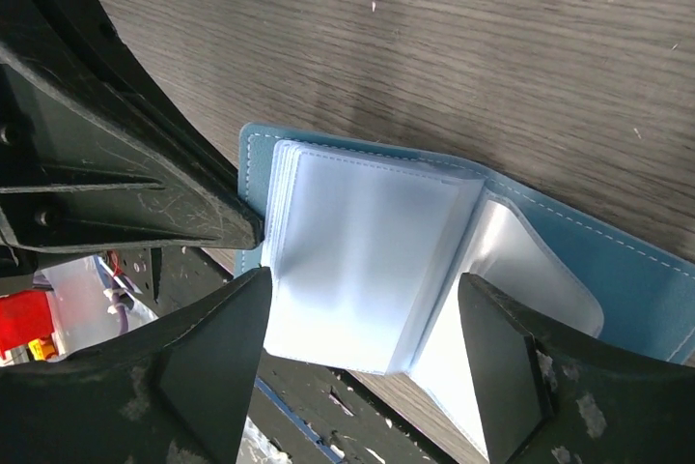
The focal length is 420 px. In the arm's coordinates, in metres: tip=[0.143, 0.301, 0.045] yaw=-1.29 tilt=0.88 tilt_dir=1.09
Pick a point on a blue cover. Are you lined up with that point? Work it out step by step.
Blue cover: at (666, 300)
Spot straight below the gripper: (363, 279)
Error right in the image ≈ 0.087 m
Error up in the image ≈ 0.008 m, ignoring height (the point only appears below the landing spot because of the viewpoint)
Image right, in the arm's axes = (cos(yaw), sin(yaw)) = (cos(-1.29), sin(-1.29)) = (0.277, -0.961)
Image up, in the arm's axes = (-sin(yaw), cos(yaw)) = (0.961, 0.277)
Move = error right * image right + error up * image up = 0.087 * (0.277, -0.961) + 0.008 * (0.961, 0.277) = (0.032, -0.081) m
New position = tip + move = (0.143, 0.301) + (0.032, -0.081) = (0.175, 0.220) m
Distance to move = sqrt(0.032^2 + (-0.081)^2) = 0.087 m
Lined up (within 0.02 m)? 0.087 >= 0.02, so no
